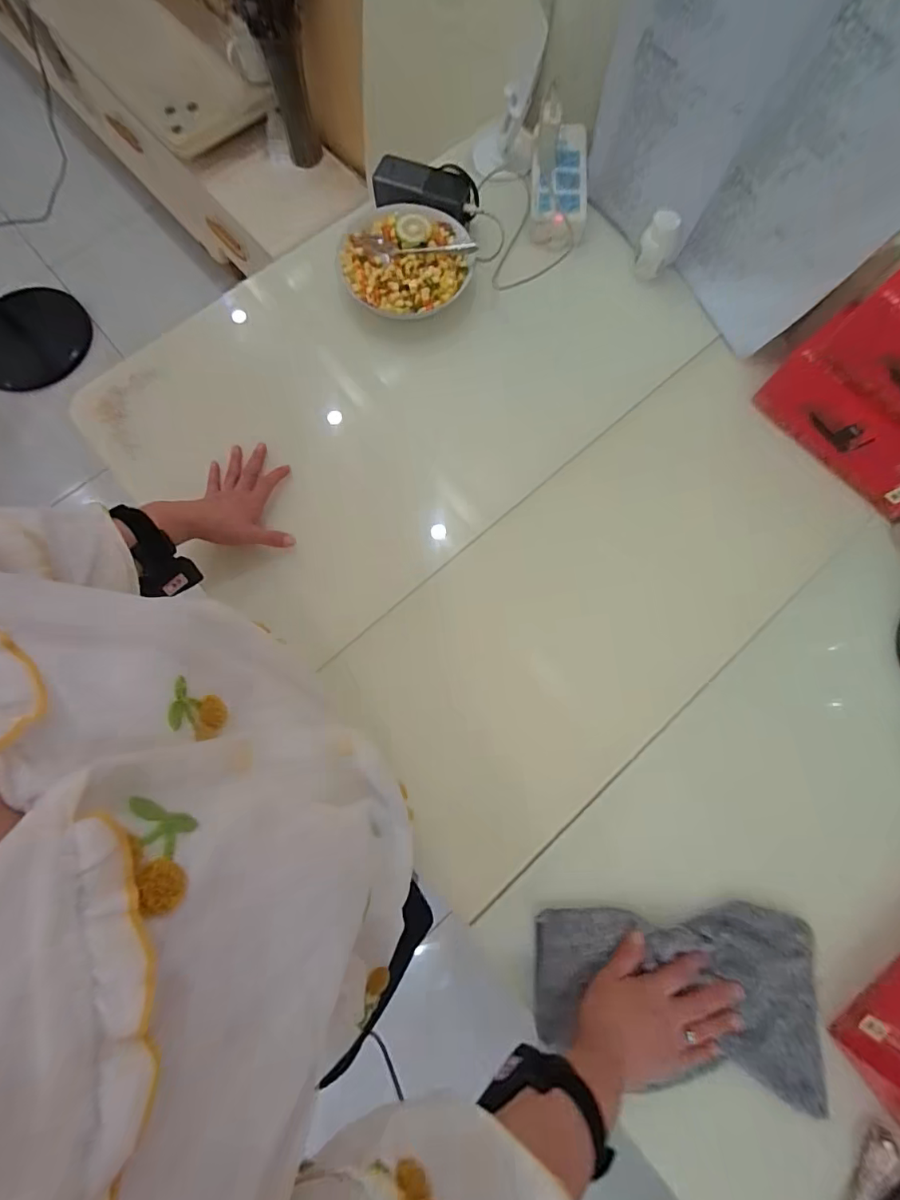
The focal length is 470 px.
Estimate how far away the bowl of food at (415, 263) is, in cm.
64.2
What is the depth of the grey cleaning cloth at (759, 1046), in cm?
44.6
